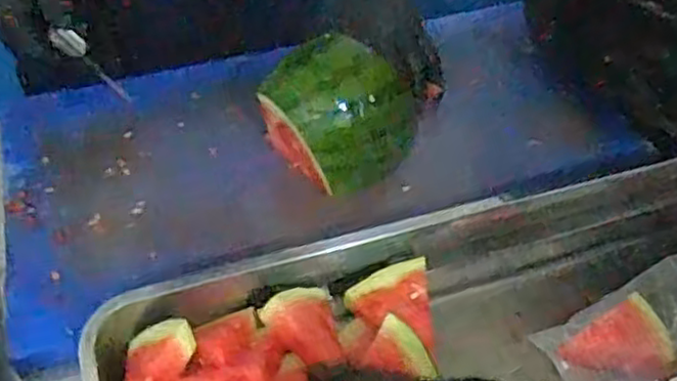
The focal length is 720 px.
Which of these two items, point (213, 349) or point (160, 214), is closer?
point (213, 349)

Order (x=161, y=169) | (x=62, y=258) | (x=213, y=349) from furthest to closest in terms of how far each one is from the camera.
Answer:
(x=161, y=169), (x=62, y=258), (x=213, y=349)

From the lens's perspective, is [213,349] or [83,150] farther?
[83,150]

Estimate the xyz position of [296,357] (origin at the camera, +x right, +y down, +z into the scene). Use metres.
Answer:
(-0.032, 0.124, 0.539)

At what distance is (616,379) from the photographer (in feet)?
1.751

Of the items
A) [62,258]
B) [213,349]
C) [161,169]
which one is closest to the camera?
[213,349]

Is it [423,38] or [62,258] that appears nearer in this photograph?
[62,258]

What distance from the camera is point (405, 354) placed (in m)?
0.513

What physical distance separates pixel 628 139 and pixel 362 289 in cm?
32.8

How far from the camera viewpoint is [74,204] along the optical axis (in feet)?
2.117

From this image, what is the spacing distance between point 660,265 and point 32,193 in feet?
1.809

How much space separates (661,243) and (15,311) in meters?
0.545

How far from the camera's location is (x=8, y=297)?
59.3 cm

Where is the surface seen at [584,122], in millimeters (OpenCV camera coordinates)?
(250, -69, 737)

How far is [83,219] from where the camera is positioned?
0.637 meters

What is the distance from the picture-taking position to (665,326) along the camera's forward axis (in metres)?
0.562

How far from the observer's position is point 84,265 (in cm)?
61.2

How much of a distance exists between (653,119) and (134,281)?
0.507 meters

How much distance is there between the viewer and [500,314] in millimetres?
613

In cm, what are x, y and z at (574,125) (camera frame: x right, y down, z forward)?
(24.1, -6.6, 74.1)

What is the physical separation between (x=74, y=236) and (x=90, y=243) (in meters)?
0.016

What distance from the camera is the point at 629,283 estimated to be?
612mm

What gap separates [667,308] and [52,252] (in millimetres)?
509
